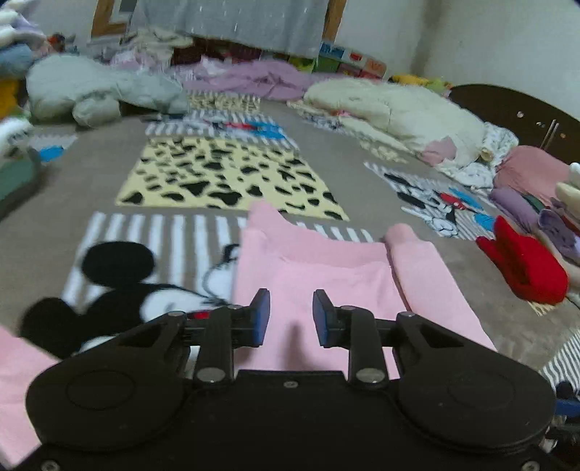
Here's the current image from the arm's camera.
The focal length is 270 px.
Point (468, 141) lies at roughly 35.5 inches from the camera.
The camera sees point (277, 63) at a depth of 49.7 inches.
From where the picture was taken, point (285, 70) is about 48.8 inches away.
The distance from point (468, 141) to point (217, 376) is 47.4 inches.
